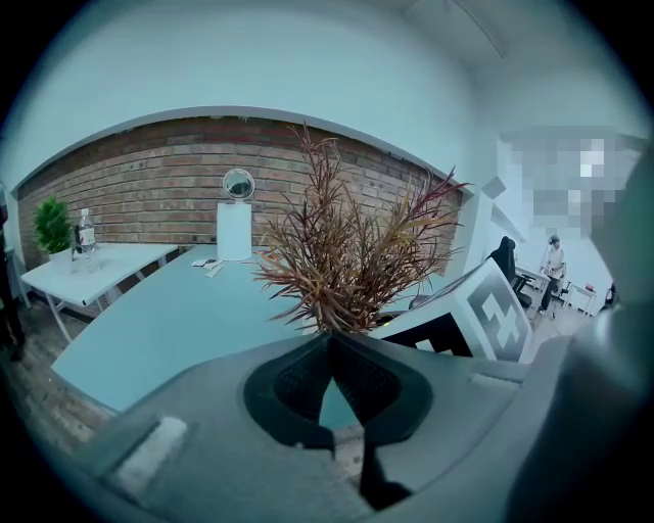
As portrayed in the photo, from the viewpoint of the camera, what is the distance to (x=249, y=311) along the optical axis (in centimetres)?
28.5

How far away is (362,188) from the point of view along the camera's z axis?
2.792 ft

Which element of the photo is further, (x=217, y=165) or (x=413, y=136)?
(x=413, y=136)

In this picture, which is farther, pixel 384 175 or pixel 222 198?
pixel 384 175

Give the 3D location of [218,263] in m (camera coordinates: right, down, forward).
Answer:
(-0.388, 0.013, 0.477)

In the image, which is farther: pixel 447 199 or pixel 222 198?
pixel 447 199

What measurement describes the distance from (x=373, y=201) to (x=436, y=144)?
2.151 feet

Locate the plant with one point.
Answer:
(348, 254)

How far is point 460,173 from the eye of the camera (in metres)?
0.926

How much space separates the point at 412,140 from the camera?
728 millimetres

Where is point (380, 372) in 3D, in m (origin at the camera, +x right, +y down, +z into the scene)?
(0.025, 0.055, 0.063)

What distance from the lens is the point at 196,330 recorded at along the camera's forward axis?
202mm

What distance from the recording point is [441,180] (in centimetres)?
100.3

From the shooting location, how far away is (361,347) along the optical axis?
80 millimetres

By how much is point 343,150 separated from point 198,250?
34.83 inches

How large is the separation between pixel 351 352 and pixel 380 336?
22 millimetres

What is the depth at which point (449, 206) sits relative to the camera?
1.109 m

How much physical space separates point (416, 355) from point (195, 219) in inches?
37.00
